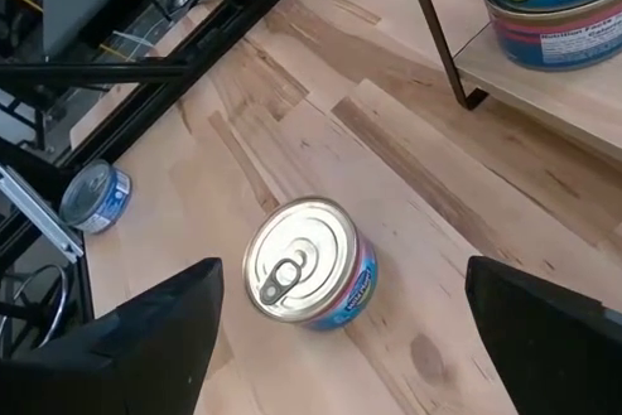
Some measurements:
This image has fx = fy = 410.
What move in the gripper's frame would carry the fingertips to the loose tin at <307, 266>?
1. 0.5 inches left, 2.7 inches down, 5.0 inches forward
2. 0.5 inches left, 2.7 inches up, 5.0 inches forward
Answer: 1
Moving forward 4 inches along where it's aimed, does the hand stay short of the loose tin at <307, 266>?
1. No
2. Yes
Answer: 2
